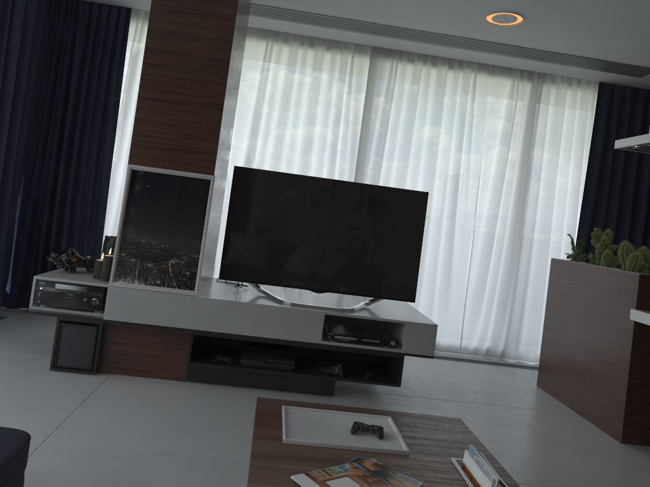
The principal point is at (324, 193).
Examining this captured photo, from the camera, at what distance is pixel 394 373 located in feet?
11.2

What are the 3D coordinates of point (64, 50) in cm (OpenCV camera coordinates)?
(-214, -118, 460)

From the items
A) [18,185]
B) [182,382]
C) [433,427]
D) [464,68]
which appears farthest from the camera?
[464,68]

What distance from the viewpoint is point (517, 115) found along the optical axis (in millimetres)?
5016

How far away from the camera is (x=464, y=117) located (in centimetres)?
490

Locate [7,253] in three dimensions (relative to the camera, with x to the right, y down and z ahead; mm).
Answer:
(-2512, 473, 4433)

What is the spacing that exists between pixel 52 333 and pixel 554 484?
3.24 m

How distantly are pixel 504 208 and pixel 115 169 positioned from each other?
11.1 ft

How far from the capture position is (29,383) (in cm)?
289

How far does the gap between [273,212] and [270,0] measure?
1.64 m

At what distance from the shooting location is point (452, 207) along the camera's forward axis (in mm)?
4885

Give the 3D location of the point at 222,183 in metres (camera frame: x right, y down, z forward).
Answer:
(-0.70, -0.07, 3.83)

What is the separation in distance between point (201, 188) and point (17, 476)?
1.87 m

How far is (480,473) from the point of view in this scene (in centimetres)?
163

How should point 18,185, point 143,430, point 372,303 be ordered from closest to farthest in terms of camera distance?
point 143,430
point 372,303
point 18,185

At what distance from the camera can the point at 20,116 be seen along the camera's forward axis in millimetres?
4261

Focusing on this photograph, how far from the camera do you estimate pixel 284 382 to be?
329 cm

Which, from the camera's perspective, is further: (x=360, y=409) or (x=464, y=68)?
(x=464, y=68)

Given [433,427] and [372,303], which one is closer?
[433,427]

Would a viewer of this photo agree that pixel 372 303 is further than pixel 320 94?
No

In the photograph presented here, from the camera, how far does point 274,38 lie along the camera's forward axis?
191 inches

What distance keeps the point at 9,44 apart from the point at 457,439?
3.90 m

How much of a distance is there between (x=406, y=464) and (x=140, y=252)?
2.05 m
